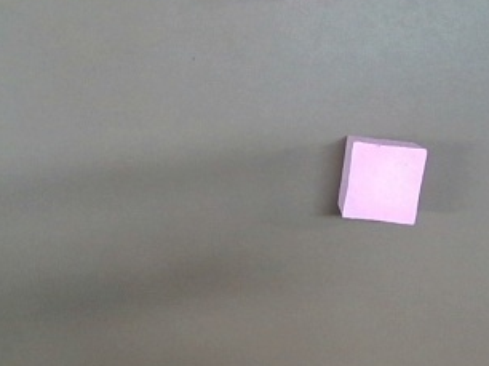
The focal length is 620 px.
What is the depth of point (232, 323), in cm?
58.9
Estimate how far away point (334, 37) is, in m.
0.528
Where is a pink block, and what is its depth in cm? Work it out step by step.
Location: (384, 170)
Opposite edges: (342, 175), (421, 186)
Size in pixels = √((421 - 342)² + (186 - 175)²) = 80 px
Real size ≈ 6.4 cm
Depth = focal length × real size / size in pixels = 620 × 6.4 / 80 = 49.6 cm
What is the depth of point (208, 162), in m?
0.556
